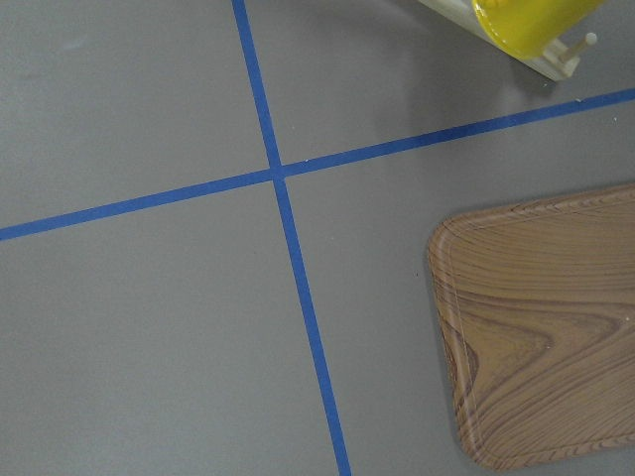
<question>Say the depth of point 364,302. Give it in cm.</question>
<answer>Maybe 39.4 cm.</answer>
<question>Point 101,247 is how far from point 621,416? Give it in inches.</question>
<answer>I get 18.1 in.</answer>
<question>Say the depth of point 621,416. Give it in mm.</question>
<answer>Its depth is about 384 mm.</answer>
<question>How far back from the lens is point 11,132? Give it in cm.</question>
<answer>About 38.8 cm.</answer>
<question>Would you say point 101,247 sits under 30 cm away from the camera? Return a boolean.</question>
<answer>false</answer>
